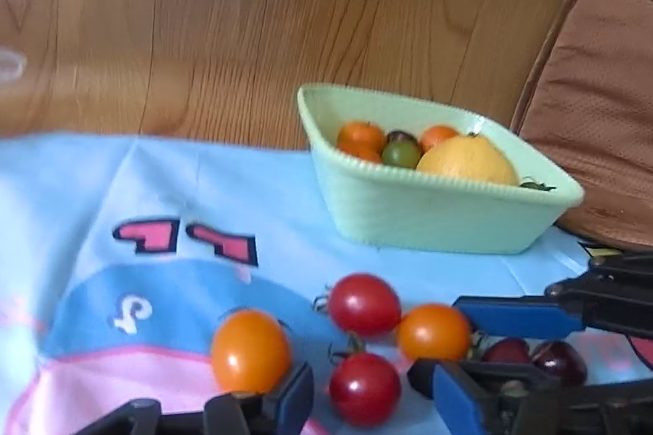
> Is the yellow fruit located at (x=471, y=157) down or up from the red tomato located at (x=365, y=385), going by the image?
up
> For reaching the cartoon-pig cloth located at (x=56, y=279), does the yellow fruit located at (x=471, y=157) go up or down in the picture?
down
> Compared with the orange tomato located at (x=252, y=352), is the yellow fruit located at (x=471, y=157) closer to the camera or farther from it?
farther
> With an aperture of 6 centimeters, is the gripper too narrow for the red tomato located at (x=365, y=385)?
No
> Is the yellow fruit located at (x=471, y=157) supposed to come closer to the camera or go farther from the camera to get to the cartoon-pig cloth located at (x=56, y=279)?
closer
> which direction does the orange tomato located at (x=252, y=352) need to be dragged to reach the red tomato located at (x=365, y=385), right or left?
right
